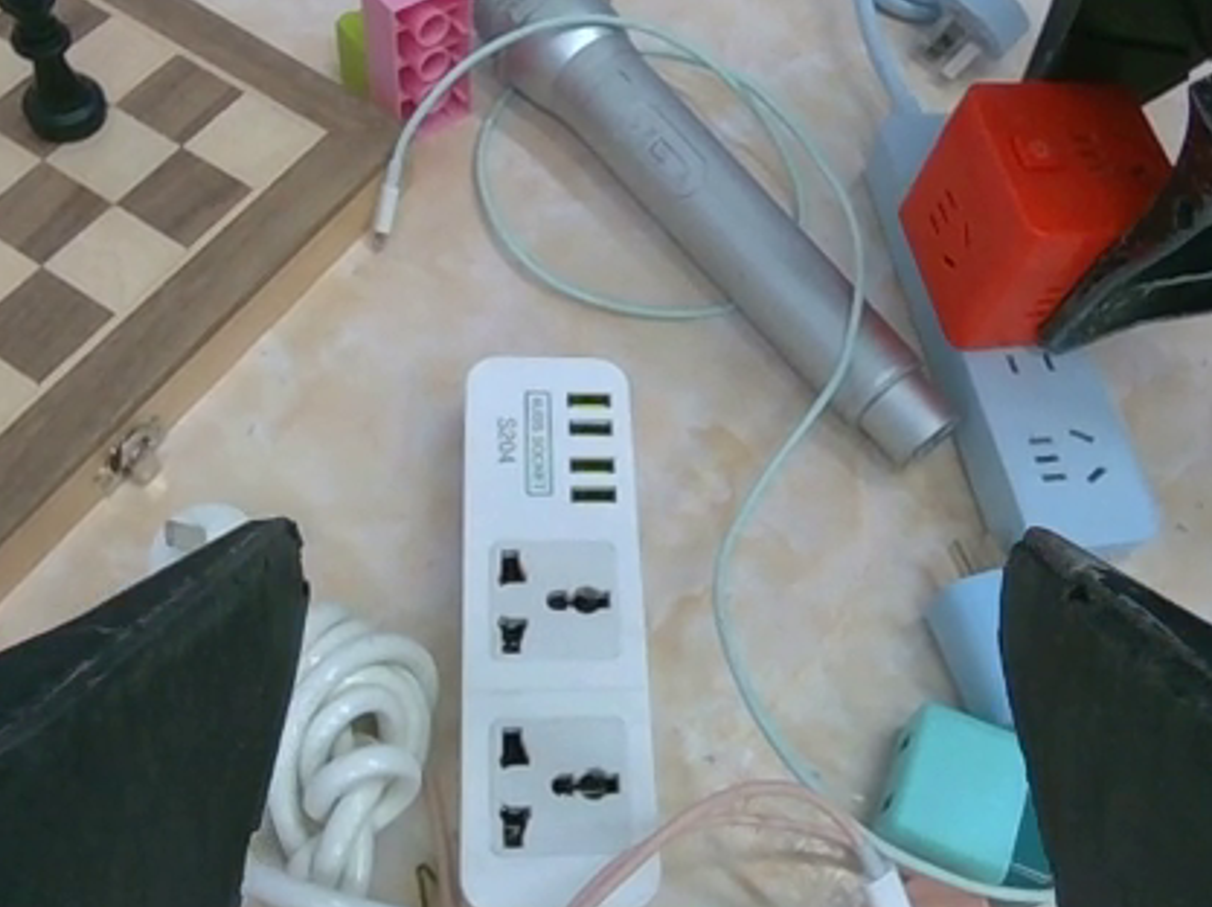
Someone wants to drag the orange plug adapter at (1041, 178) to the white power strip at (553, 763). Do they drag it right or left in the picture? Answer: left
Along the horizontal axis of the image, is the white power strip at (553, 763) left or right of the blue power strip at (1041, 440)? Answer: left
Does the orange plug adapter have a width larger than 8 inches? Yes or no? Answer: no
With respect to the picture, does the white power strip at (553, 763) head down or up to reach the blue power strip at (1041, 440)? Answer: up
When the orange plug adapter is moved to the white power strip at (553, 763), is the motion up or down in the image? Answer: down
